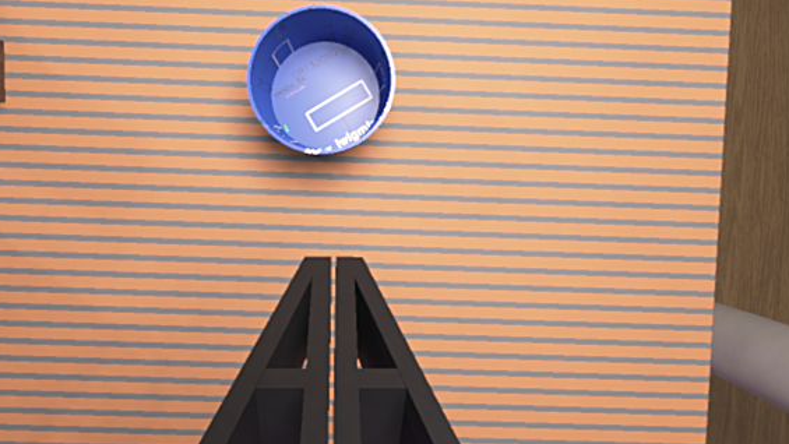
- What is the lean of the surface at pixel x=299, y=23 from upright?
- 3°
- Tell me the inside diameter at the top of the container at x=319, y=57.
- 2 inches
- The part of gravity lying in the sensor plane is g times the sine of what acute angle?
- 7°
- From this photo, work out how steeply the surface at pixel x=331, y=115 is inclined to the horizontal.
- 0°
